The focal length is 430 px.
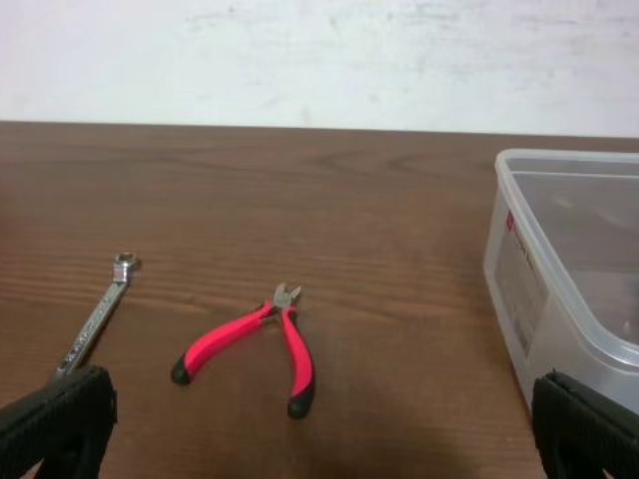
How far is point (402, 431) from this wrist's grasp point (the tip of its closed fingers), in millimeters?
169

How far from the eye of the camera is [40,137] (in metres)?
0.561

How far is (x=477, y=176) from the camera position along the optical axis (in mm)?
482

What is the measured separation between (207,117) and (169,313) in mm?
348

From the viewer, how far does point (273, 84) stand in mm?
547

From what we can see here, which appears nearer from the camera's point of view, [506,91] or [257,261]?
[257,261]

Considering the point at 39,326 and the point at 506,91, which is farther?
the point at 506,91

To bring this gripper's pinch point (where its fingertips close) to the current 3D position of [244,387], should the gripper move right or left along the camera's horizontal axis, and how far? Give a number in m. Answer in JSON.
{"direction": "left", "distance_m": 0.046}

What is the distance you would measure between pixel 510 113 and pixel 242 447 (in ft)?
1.638

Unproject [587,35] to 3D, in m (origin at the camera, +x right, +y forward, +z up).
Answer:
(0.303, 0.479, 0.231)

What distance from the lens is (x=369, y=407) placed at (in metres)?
0.253

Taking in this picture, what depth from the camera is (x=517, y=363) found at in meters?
0.263

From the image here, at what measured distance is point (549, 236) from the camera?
33.5cm

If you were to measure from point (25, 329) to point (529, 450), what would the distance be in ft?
1.080

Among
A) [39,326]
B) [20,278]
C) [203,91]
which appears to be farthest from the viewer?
[203,91]

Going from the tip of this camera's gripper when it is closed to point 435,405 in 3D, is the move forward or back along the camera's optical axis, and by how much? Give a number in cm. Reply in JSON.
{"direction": "forward", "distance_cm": 15.8}

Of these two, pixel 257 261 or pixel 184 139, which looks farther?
pixel 184 139

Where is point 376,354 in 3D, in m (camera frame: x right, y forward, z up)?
(0.037, 0.284, -0.076)

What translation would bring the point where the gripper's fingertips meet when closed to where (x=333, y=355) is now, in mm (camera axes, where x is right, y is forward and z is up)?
(9, 187, -42)

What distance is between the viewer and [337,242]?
0.383 metres

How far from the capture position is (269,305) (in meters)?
0.309

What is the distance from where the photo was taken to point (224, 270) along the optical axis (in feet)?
1.156

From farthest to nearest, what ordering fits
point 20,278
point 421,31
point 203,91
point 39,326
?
point 203,91 → point 421,31 → point 20,278 → point 39,326

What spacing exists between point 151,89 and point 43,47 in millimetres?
138

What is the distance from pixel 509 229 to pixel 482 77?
12.59 inches

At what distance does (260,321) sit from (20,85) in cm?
52.3

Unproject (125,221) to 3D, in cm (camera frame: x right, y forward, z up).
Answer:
(-18.3, 41.0, 1.7)
